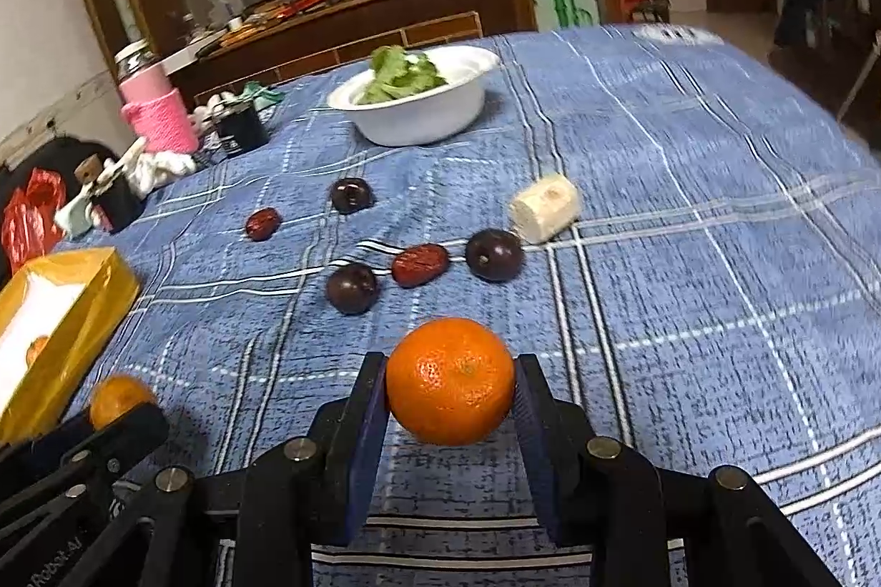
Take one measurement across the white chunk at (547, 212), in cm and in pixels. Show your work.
Physical size ≈ 2.8 cm
Edges: (530, 186), (560, 231)
Size in the image = √((560 − 530)² + (231 − 186)²) = 54 px
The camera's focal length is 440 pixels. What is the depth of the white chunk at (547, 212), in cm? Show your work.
Depth = focal length × physical size ÷ size in the image = 440 × 2.8 ÷ 54 = 22.8 cm
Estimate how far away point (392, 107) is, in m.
0.314
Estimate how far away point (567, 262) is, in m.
0.214
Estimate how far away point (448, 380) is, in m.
0.100
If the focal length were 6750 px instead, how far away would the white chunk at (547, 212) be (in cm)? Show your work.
Depth = focal length × physical size ÷ size in the image = 6750 × 2.8 ÷ 54 = 350.0 cm
